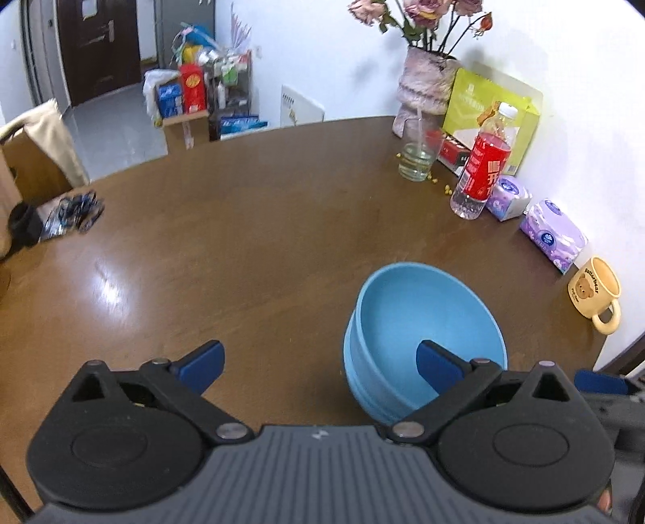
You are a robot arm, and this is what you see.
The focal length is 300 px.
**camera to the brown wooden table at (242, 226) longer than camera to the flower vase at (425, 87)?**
No.

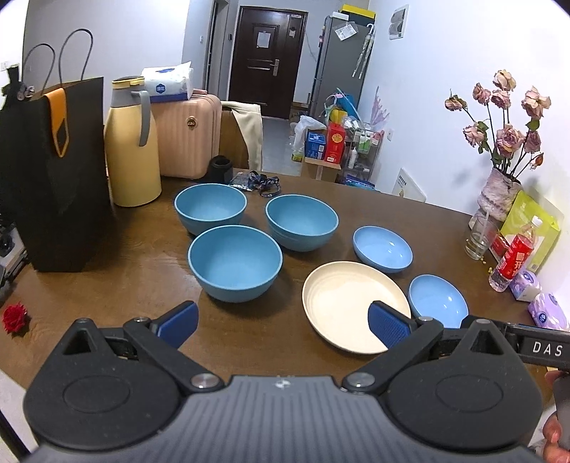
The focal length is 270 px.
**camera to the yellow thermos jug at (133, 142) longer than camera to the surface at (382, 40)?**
No.

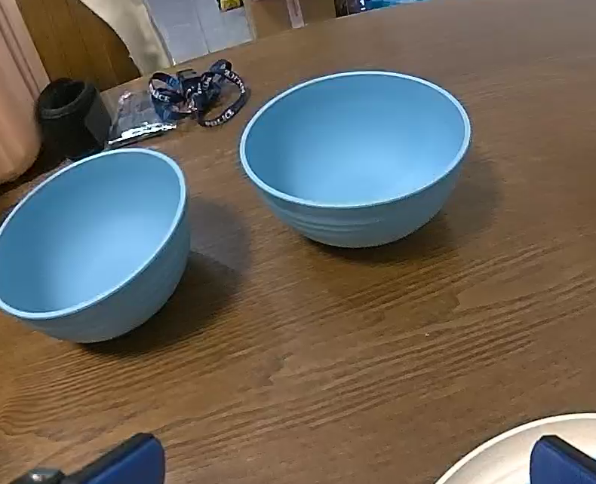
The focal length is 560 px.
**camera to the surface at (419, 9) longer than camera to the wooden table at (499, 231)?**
Yes.

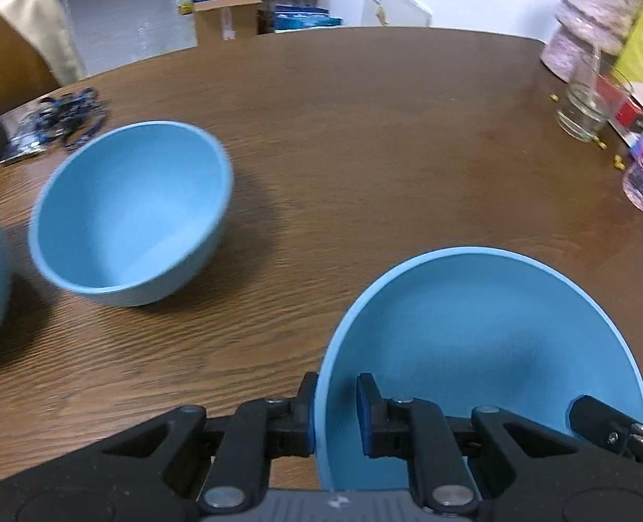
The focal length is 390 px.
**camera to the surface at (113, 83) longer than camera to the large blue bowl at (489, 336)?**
Yes.

